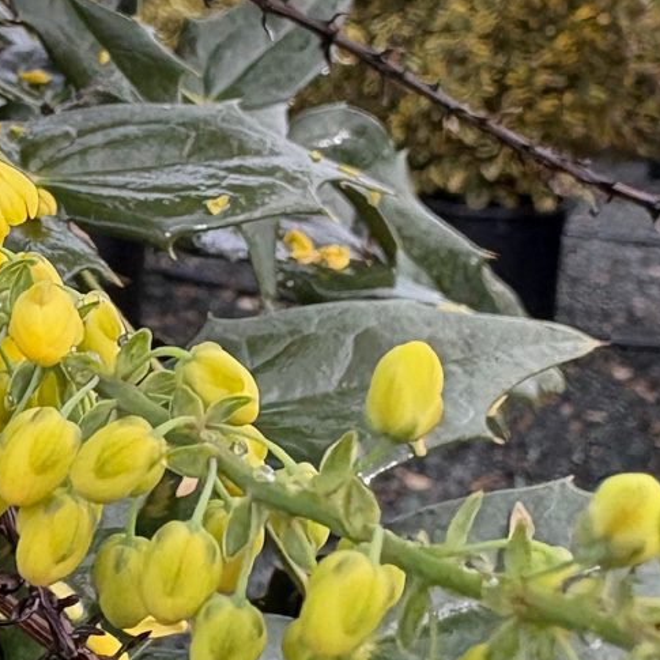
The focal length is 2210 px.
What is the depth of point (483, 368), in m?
0.333
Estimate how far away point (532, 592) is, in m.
0.203
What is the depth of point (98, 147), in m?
0.381
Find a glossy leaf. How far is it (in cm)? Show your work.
Location: (358, 336)
Opposite edges: (206, 336), (591, 346)
Size in pixels = sqrt((591 - 206)^2 + (346 - 336)^2) = 385 px
Physical size ≈ 5.9 cm
Depth = focal length * physical size / size in pixels = 2210 * 5.9 / 385 = 33.9 cm
